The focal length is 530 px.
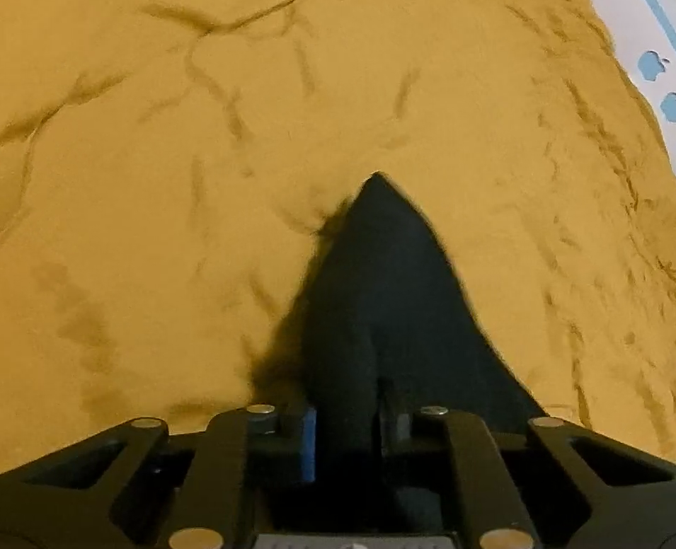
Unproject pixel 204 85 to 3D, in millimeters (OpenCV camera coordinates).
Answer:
(-57, -80, 213)

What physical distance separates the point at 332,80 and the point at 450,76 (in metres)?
0.21

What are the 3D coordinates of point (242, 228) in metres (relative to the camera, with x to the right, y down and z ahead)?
(-0.036, -0.017, 0.200)

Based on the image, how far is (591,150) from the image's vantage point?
3.215 feet

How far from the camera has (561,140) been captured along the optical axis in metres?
0.78

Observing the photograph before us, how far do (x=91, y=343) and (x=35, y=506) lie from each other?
81mm

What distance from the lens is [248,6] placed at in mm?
260

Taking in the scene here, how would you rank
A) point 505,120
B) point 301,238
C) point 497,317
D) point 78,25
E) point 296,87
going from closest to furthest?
point 78,25 → point 301,238 → point 296,87 → point 497,317 → point 505,120

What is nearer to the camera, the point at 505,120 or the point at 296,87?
the point at 296,87

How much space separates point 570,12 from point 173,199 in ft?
4.50

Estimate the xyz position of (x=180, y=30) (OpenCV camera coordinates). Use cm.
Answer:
(-7.2, -10.9, 21.4)

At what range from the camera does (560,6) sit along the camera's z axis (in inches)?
45.51

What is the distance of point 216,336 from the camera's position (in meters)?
0.17

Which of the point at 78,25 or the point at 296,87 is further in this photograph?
the point at 296,87

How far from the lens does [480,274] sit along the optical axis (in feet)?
1.08

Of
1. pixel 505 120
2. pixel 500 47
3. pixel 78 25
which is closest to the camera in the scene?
pixel 78 25

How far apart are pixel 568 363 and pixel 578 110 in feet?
2.93

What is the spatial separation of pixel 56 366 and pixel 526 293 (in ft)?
1.08

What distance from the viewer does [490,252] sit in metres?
0.36

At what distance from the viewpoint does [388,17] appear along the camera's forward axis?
16.20 inches

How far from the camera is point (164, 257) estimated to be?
0.17 metres

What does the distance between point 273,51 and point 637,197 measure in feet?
3.90

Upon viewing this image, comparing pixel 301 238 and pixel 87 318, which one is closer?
pixel 87 318
